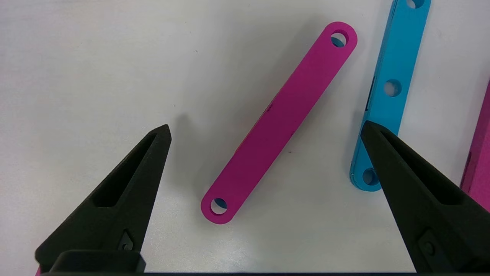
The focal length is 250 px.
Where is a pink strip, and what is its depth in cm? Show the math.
Position in the image: (285, 114)
Endpoints: (208, 219), (349, 25)
Size in the image = √((349 - 208)² + (219 - 25)²) = 240 px
Physical size ≈ 12.9 cm
Depth = focal length × physical size / size in the image = 250 × 12.9 / 240 = 13.4 cm
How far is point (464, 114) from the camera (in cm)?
14.2
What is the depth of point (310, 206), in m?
0.143
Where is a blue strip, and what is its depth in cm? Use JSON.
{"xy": [407, 18], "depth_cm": 13.6}
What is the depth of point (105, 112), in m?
0.146
